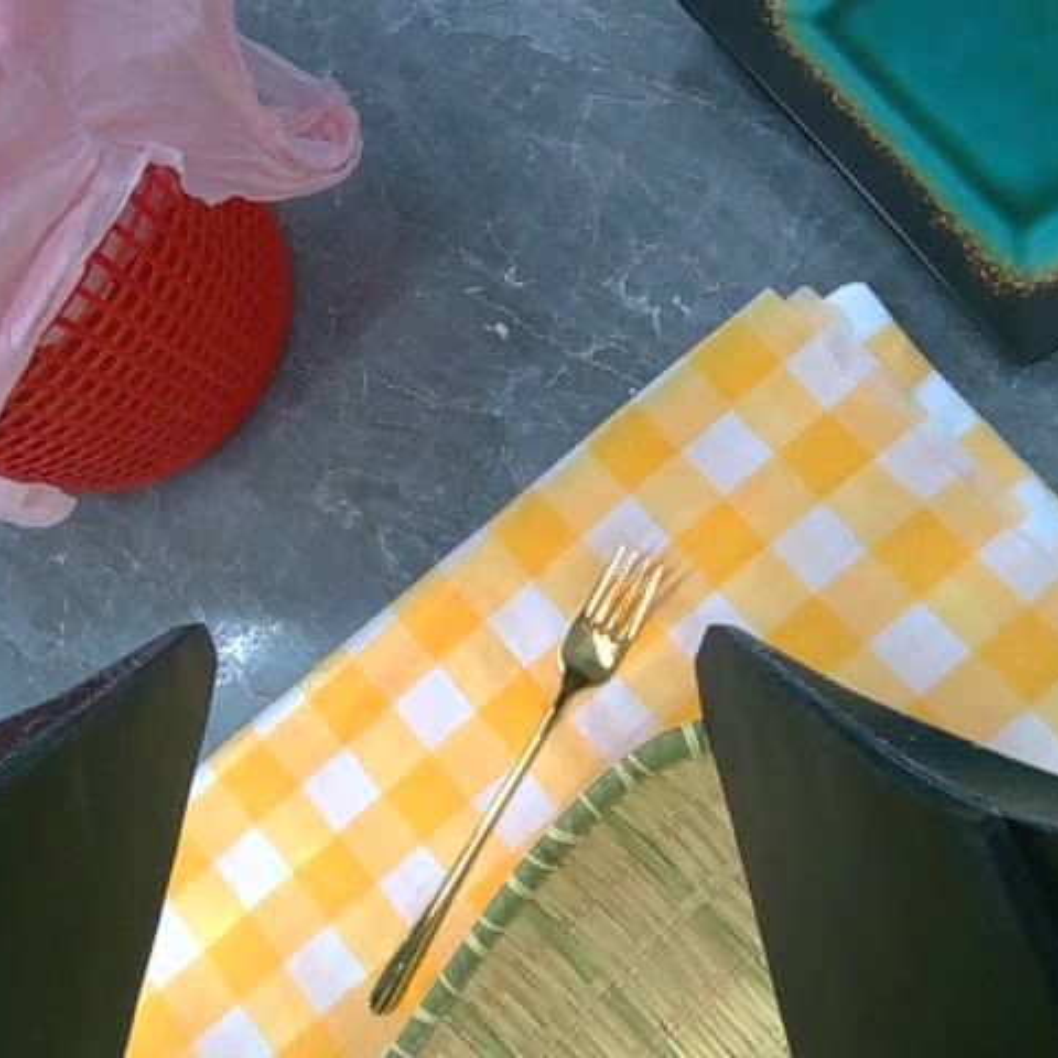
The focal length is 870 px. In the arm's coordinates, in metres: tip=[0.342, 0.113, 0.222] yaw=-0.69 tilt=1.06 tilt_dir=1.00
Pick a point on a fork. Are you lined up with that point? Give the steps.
Fork: pixel (598, 638)
Spot straight below the gripper: (560, 672)
Offset right in the picture ≈ 0.016 m
Offset up in the picture ≈ 0.013 m
Picture right, in the arm's axes = (cos(yaw), sin(yaw)) = (cos(-0.69), sin(-0.69)) = (0.771, -0.637)
Picture up, in the arm's axes = (-sin(yaw), cos(yaw)) = (0.637, 0.771)
Move = offset right * picture right + offset up * picture up = 0.016 * (0.771, -0.637) + 0.013 * (0.637, 0.771) = (0.021, 0.000) m
New position = tip + move = (0.342, 0.113) + (0.021, 0.000) = (0.363, 0.113) m
Distance to move = sqrt(0.021^2 + 0.000^2) = 0.021 m
Lined up (within 0.02 m)? 0.021 >= 0.02, so no
